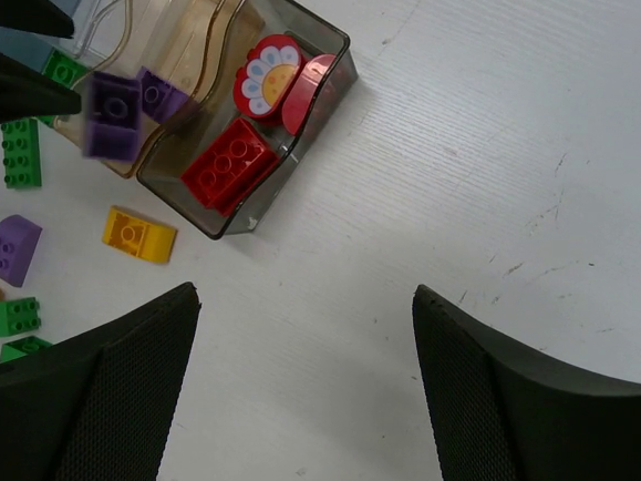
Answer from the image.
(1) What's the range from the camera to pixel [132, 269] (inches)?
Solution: 15.2 in
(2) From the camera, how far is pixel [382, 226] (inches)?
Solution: 13.1 in
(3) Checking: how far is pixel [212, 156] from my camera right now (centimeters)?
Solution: 31.9 cm
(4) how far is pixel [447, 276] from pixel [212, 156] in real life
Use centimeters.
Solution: 19.6 cm
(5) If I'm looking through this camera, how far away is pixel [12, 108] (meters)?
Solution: 0.232 m
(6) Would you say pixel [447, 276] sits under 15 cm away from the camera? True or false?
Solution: false
